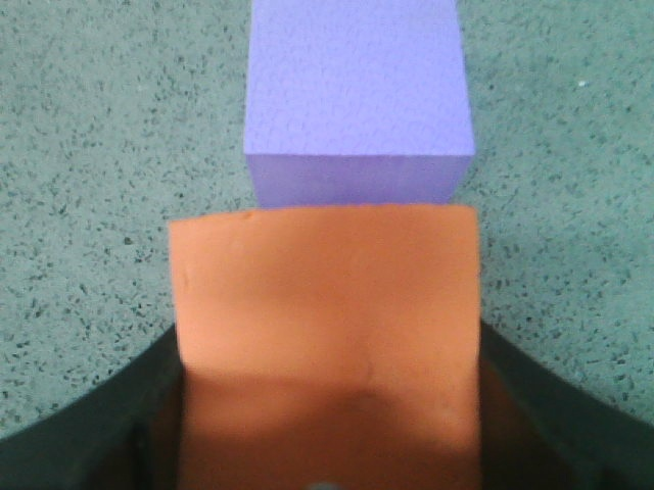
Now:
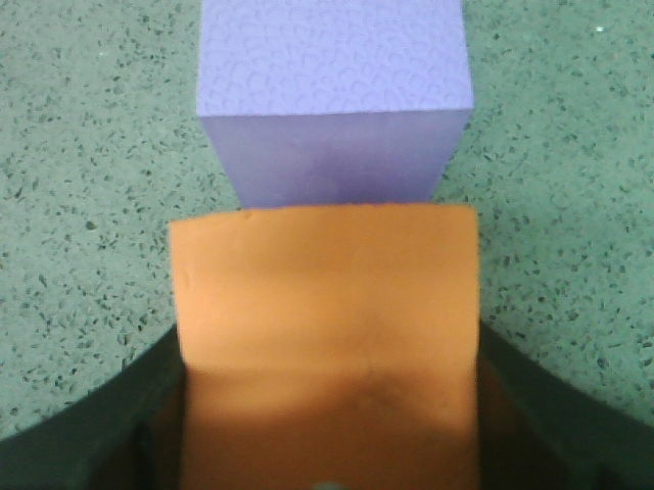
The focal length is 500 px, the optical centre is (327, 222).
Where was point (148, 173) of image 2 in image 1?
[181, 195]
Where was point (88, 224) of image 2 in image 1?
[126, 239]
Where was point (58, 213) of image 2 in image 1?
[99, 229]
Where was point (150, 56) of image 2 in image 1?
[185, 92]
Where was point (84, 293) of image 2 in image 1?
[121, 301]
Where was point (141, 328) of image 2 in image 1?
hidden
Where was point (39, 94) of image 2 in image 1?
[83, 122]
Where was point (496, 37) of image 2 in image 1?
[490, 87]
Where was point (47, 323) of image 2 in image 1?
[86, 327]
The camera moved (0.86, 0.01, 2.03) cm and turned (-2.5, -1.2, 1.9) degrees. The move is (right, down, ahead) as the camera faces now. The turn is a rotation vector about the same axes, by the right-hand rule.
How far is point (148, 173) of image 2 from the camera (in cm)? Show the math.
In image 1: (181, 195)
Lens distortion: small
Corrected for the turn = (181, 195) rotated by (2.5, 1.2, -1.9) degrees = (191, 178)
Shift in x = 191 - 148 = 43 px
Pixels from centre = 191 - 327 = -136 px
Depth = (focal length * move right - pixels from centre * move ahead) / shift = (500 * 0.86 - (-136) * 2.03) / 43 = (430 - (-276.08)) / 43 = 706.08 / 43 = 16.4 cm
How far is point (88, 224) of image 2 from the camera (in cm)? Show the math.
In image 1: (126, 239)
Lens distortion: small
Corrected for the turn = (126, 239) rotated by (2.5, 1.2, -1.9) degrees = (139, 224)
Shift in x = 139 - 88 = 51 px
Pixels from centre = 139 - 327 = -188 px
Depth = (focal length * move right - pixels from centre * move ahead) / shift = (500 * 0.86 - (-188) * 2.03) / 51 = (430 - (-381.64)) / 51 = 811.64 / 51 = 15.9 cm
